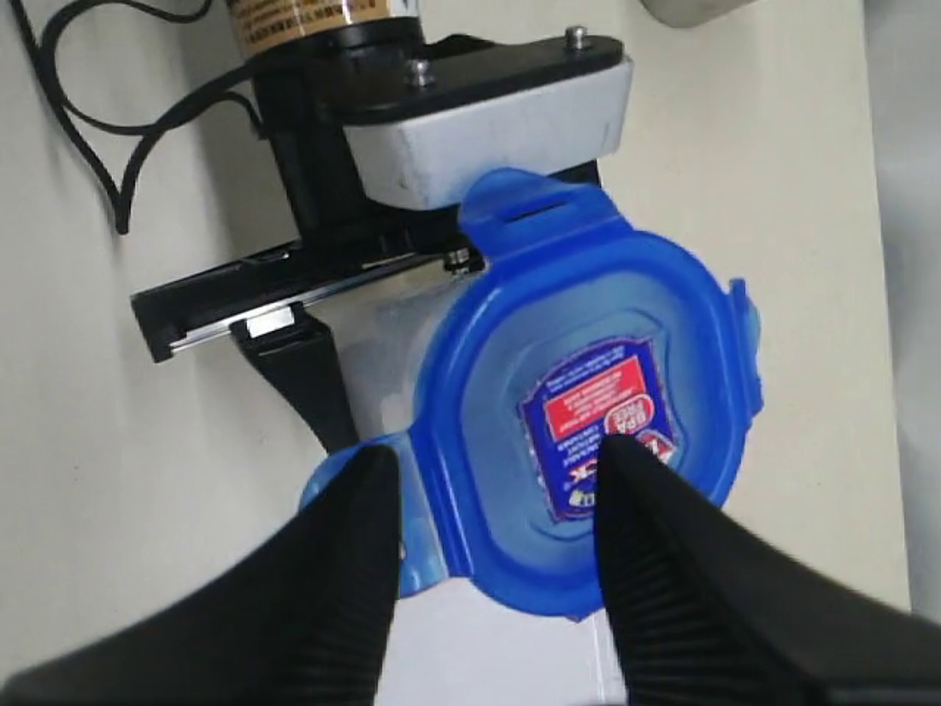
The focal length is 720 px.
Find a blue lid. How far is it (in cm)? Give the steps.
Pixel: (593, 331)
Edges: (534, 612), (631, 227)
Apparent size = sqrt((631 - 534)^2 + (612 - 227)^2) = 397 px
Physical size ≈ 8.8 cm
Depth = focal length * physical size / apparent size = 720 * 8.8 / 397 = 16.0 cm
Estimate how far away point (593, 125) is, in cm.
19.4
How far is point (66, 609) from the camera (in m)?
0.283
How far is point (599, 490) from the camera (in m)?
0.114
